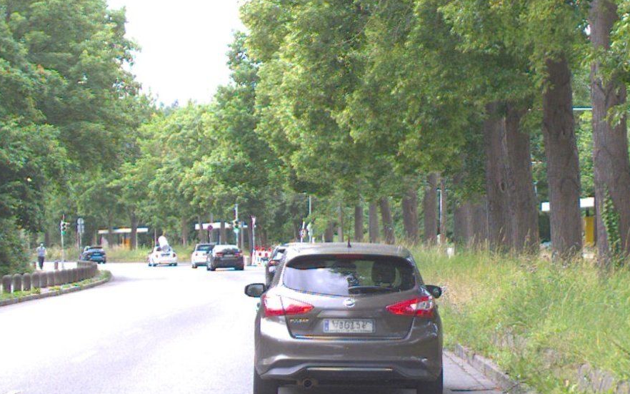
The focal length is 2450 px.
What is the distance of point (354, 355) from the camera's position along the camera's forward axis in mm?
21563

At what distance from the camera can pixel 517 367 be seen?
26.5m

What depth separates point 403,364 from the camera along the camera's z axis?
21.6m

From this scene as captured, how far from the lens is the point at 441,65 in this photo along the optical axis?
4463cm

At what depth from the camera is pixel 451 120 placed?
52796mm

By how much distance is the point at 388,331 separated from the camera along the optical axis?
71.0 feet
